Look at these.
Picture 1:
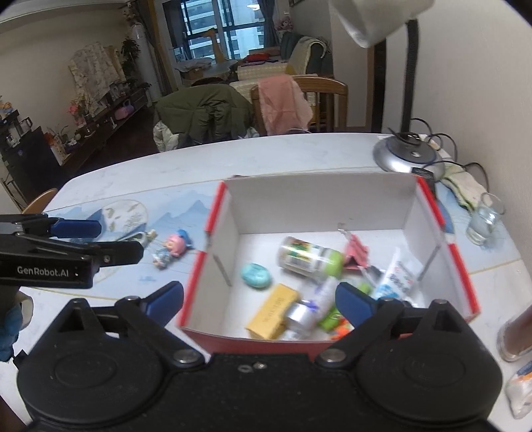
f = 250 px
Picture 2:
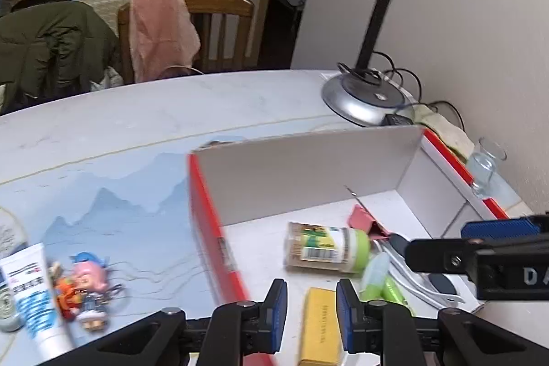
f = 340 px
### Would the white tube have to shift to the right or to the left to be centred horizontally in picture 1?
left

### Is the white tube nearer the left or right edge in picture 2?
left

